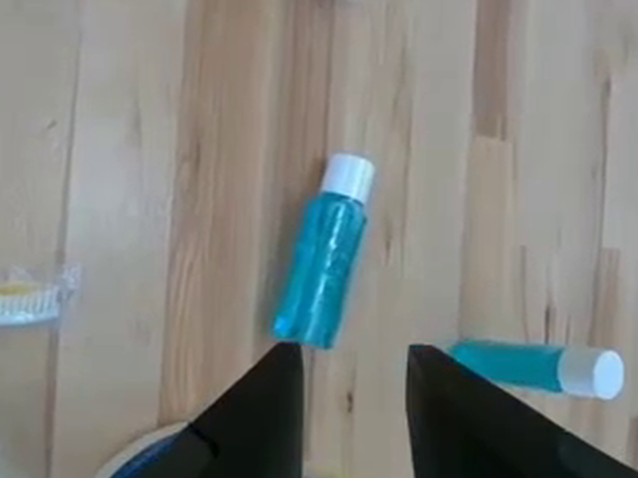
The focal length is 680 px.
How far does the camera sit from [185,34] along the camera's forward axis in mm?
290

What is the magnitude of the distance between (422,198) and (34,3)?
21.2 cm

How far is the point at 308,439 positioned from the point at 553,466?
0.273m

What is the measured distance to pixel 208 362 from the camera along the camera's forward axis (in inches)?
11.65

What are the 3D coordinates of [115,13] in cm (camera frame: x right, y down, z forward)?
(-8.3, -9.1, 27.2)

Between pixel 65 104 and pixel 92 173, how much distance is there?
0.093ft

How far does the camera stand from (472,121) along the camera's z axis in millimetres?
389

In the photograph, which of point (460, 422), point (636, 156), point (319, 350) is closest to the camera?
point (460, 422)

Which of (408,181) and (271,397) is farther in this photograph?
(408,181)

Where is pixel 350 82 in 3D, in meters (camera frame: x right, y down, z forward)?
(0.015, -0.078, 0.340)

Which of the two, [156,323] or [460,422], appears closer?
[460,422]

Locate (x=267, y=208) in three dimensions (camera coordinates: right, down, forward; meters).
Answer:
(-0.025, -0.014, 0.313)

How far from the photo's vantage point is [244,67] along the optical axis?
30.6 centimetres

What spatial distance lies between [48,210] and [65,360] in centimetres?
5.9

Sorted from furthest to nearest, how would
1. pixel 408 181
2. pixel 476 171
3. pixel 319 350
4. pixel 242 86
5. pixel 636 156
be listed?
pixel 636 156 → pixel 476 171 → pixel 408 181 → pixel 319 350 → pixel 242 86

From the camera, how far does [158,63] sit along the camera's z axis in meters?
0.283

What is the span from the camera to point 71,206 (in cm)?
26.2

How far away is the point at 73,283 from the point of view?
0.262 metres

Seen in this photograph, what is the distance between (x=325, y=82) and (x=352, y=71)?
1.8cm

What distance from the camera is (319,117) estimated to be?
0.329 m

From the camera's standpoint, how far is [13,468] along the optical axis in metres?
0.249

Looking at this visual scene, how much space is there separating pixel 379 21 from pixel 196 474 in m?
0.320
